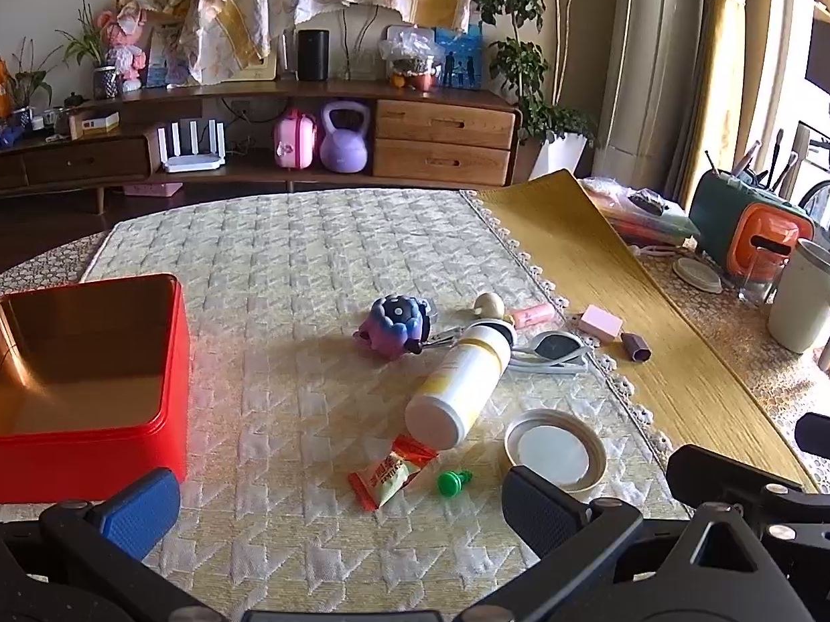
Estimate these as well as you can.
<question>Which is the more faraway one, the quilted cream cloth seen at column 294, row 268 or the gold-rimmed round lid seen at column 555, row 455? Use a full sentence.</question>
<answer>Given the quilted cream cloth seen at column 294, row 268 and the gold-rimmed round lid seen at column 555, row 455, the farther one from the lens is the quilted cream cloth.</answer>
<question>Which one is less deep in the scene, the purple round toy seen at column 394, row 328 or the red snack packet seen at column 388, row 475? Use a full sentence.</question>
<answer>Of the purple round toy seen at column 394, row 328 and the red snack packet seen at column 388, row 475, the shallower in depth is the red snack packet.</answer>
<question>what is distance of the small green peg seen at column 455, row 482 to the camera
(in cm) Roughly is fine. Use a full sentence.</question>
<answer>The distance between the lens and the small green peg seen at column 455, row 482 is 30 centimeters.</answer>
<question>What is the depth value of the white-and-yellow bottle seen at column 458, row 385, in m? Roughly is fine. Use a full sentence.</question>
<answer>From where the picture was taken, the white-and-yellow bottle seen at column 458, row 385 is about 0.33 meters away.</answer>
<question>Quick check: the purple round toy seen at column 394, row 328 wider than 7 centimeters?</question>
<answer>No.</answer>
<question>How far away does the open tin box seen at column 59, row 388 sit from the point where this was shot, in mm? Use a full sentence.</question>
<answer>Looking through the camera, the open tin box seen at column 59, row 388 is about 383 millimeters away.</answer>
